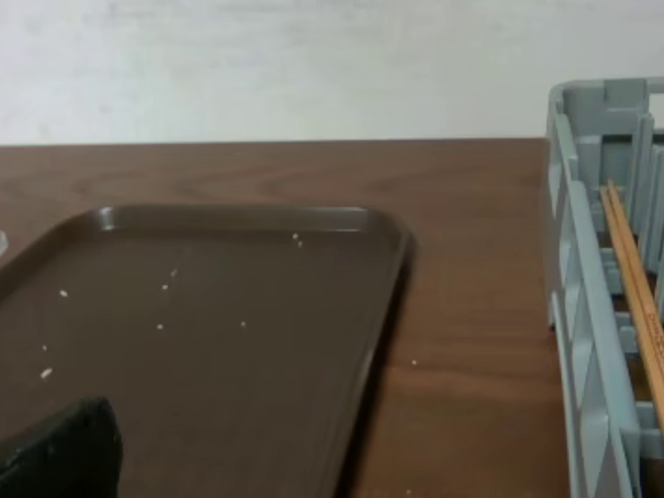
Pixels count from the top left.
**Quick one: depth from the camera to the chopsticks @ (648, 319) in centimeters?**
around 31.2 cm

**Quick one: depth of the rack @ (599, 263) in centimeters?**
around 24.2 cm

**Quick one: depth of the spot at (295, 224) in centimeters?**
around 49.7 cm

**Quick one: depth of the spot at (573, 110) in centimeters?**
around 42.3 cm

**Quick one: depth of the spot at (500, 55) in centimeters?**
around 54.7 cm

